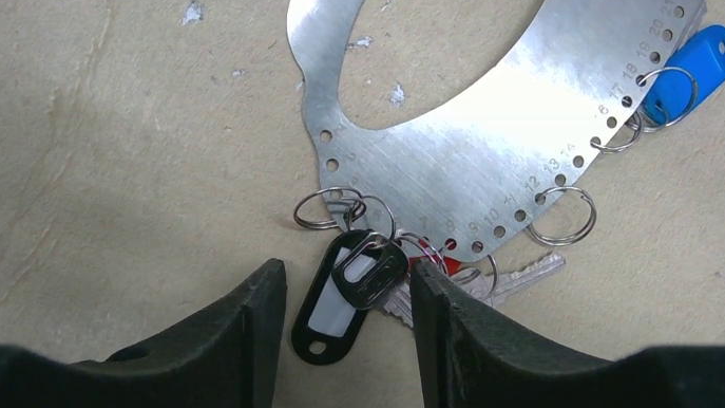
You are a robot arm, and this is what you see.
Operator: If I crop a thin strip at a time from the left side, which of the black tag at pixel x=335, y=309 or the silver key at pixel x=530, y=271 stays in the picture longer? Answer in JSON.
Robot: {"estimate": "the silver key"}
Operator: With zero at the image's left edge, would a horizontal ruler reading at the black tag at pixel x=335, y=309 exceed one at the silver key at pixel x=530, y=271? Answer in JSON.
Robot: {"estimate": "no"}
